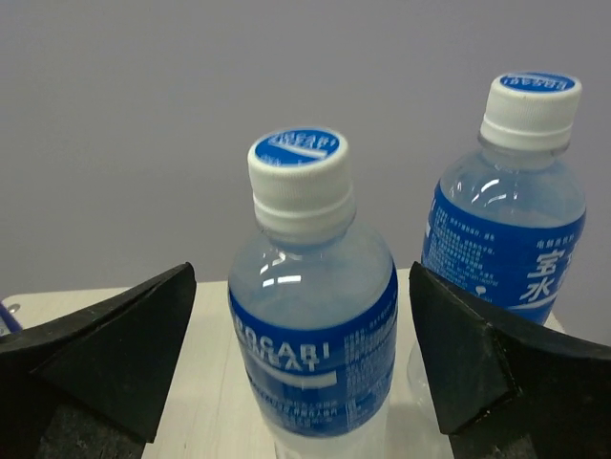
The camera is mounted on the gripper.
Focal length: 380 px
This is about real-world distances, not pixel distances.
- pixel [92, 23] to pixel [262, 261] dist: 33.8 cm
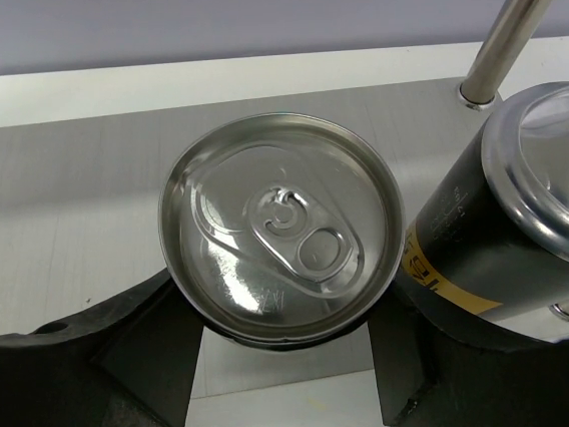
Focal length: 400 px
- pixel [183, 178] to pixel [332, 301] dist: 5.0 cm
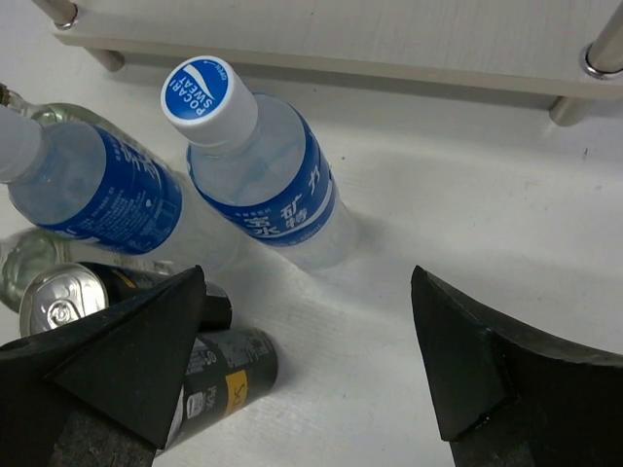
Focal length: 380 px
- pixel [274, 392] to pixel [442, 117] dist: 26.9 cm
